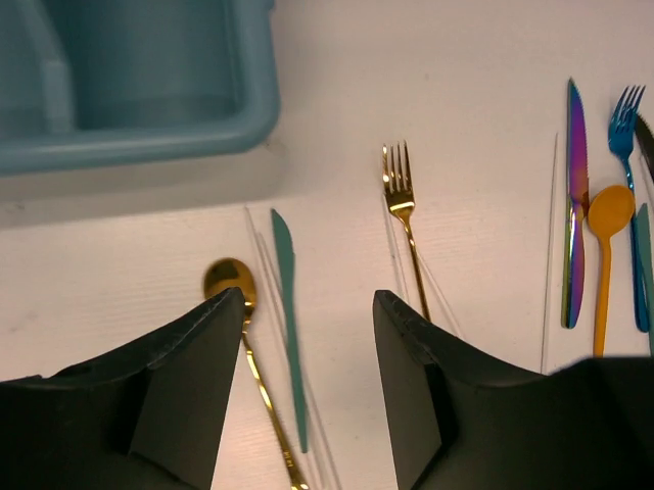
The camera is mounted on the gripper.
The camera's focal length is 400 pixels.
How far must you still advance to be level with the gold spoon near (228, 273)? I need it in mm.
99 mm
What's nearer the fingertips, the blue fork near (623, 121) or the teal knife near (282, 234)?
The teal knife
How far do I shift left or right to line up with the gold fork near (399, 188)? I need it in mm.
66 mm right
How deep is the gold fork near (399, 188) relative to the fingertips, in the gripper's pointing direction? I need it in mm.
163 mm
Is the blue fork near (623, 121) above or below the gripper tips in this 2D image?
Above
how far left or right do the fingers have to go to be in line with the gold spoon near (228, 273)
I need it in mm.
67 mm left
